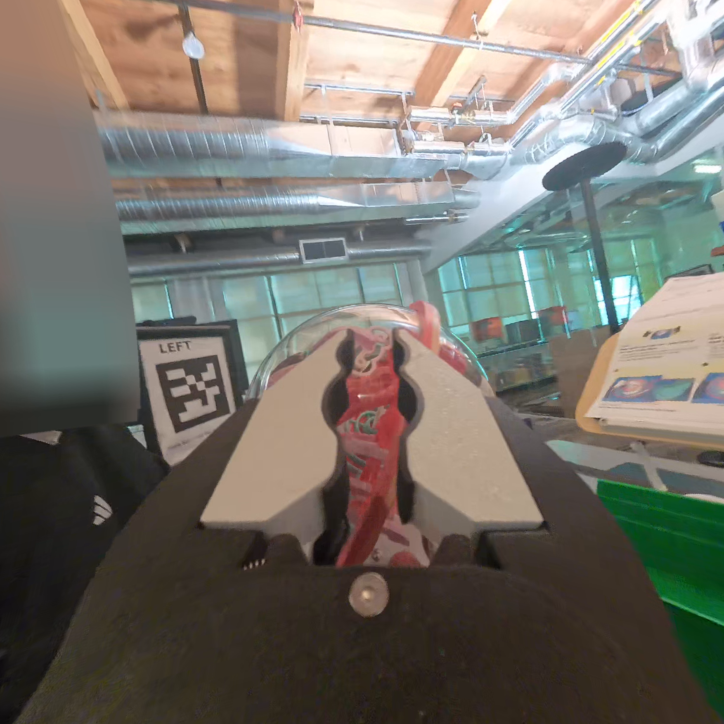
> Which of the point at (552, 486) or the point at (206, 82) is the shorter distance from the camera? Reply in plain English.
Should be the point at (552, 486).
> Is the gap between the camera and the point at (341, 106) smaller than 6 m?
Yes.
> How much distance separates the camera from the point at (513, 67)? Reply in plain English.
About 3.05 m from the camera.
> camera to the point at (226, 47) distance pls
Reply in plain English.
Approximately 2.43 m.
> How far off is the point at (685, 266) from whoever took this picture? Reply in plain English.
Around 3.57 m.
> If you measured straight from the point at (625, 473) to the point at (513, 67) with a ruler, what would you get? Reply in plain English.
I get 3.85 m.
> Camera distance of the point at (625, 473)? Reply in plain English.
I'd estimate 0.72 m.
